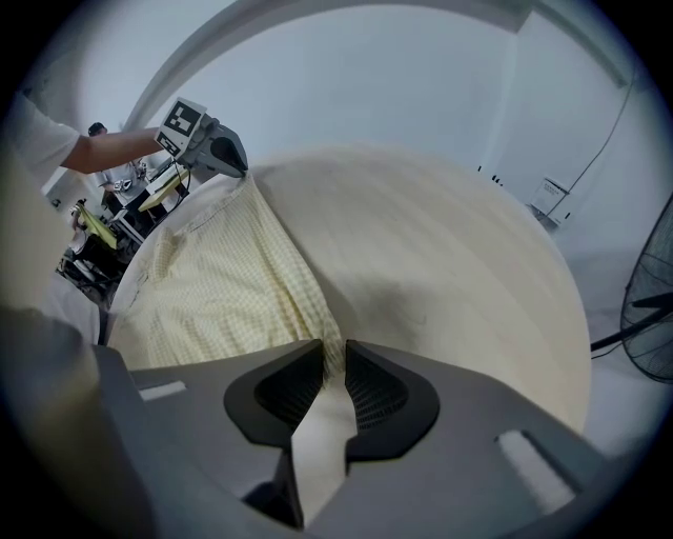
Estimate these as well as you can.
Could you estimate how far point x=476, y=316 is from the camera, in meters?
Around 0.120 meters
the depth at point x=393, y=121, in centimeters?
Around 59.8 centimeters
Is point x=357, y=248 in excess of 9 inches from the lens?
Nope
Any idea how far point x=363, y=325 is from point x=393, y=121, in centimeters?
Around 91.7 centimeters
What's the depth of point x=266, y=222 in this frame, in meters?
Around 0.217 meters
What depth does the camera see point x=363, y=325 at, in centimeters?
Around 13.2 centimeters
